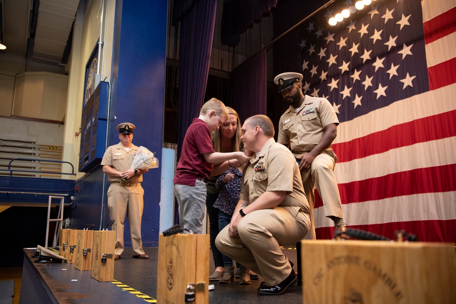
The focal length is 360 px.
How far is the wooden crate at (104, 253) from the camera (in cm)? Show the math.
Endpoints: (104, 230), (102, 282)
Real span ≈ 31.3 cm
Span in the image = √((104 - 102)² + (282 - 230)²) = 52 px
Distance = focal length · real span / span in the image = 360 · 31.3 / 52 = 216.7 cm
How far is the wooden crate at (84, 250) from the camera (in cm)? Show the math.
Endpoints: (85, 229), (82, 270)
Real span ≈ 30.0 cm
Span in the image = √((85 - 82)² + (270 - 229)²) = 41 px
Distance = focal length · real span / span in the image = 360 · 30.0 / 41 = 263.4 cm
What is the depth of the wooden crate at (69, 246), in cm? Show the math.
Endpoints: (69, 228), (66, 262)
Real span ≈ 30.6 cm
Span in the image = √((69 - 66)² + (262 - 228)²) = 34 px
Distance = focal length · real span / span in the image = 360 · 30.6 / 34 = 324.0 cm
